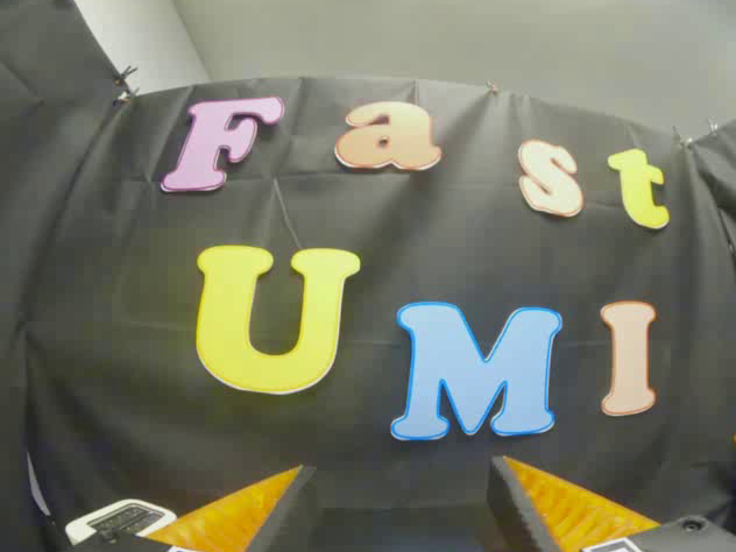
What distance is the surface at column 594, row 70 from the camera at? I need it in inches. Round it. 71 inches
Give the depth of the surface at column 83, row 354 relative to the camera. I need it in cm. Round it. 68 centimetres
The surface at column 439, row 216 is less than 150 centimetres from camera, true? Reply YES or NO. YES
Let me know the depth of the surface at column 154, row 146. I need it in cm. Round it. 87 centimetres
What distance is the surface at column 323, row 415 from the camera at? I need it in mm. 672 millimetres
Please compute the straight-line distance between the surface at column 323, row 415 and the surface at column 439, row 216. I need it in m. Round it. 0.54 metres
